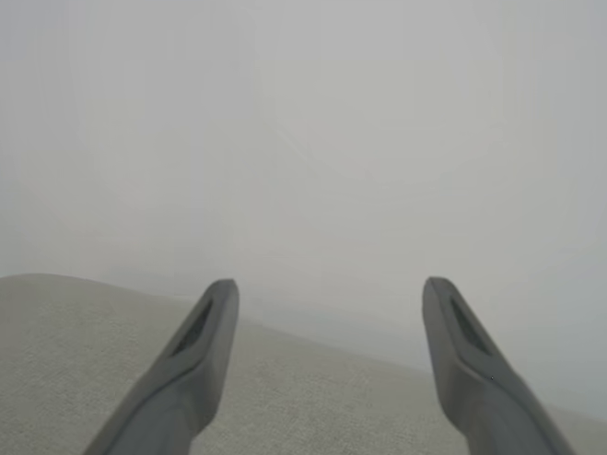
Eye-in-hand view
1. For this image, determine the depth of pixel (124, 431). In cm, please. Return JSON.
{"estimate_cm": 6.9}
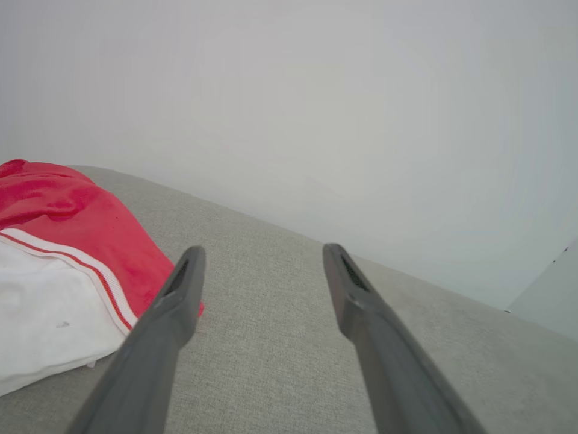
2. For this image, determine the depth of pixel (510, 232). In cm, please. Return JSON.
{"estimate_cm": 68.3}
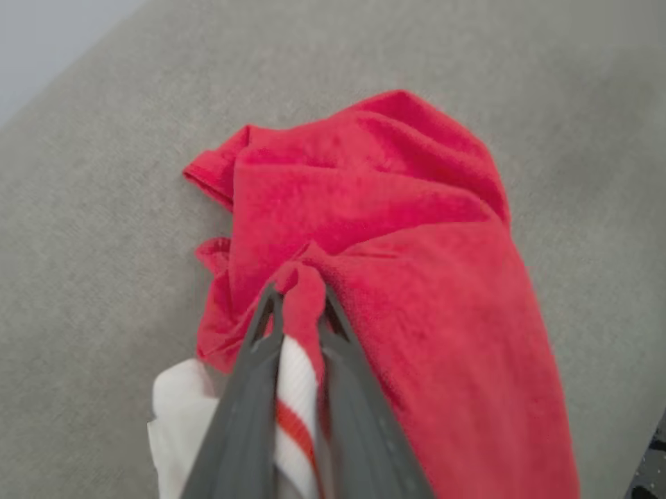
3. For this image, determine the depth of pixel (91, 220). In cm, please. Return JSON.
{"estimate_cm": 19.6}
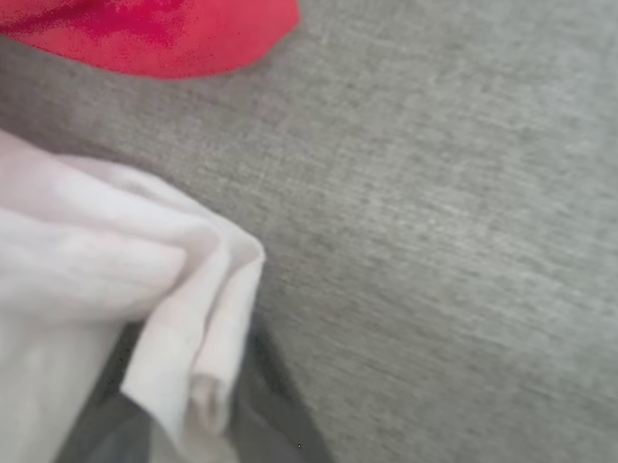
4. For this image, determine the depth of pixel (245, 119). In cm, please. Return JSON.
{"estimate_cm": 9.6}
